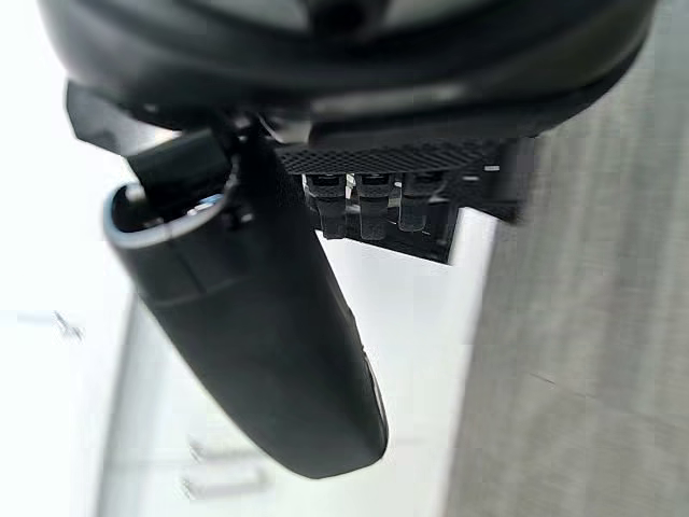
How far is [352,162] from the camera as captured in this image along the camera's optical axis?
3.25 inches

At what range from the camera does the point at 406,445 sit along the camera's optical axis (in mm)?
745

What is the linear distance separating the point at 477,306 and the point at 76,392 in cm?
80.7

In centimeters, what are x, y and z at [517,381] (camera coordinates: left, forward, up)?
(-36.7, 70.8, -26.0)

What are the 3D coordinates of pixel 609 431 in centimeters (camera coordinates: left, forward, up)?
(-45.2, 55.5, -29.2)

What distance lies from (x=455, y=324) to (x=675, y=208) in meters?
0.465

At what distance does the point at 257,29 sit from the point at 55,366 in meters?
0.603

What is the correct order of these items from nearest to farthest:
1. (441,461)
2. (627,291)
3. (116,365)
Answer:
(116,365)
(627,291)
(441,461)

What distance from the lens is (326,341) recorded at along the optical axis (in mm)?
64

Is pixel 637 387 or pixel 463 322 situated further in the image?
pixel 463 322

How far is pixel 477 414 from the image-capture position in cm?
77.2

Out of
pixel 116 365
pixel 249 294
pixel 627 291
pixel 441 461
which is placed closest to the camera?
pixel 249 294

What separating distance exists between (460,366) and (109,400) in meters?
0.722

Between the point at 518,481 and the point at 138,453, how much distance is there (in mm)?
707

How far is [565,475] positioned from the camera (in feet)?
1.962

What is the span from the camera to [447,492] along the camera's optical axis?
2.620 ft

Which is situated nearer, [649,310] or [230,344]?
[230,344]

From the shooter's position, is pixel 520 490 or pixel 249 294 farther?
pixel 520 490

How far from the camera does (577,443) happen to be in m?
0.592

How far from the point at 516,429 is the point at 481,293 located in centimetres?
30.8

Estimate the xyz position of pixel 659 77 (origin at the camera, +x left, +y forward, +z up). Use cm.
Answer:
(-58.5, 59.3, 34.9)

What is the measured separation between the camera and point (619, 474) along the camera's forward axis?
530 mm

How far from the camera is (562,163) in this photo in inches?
28.27
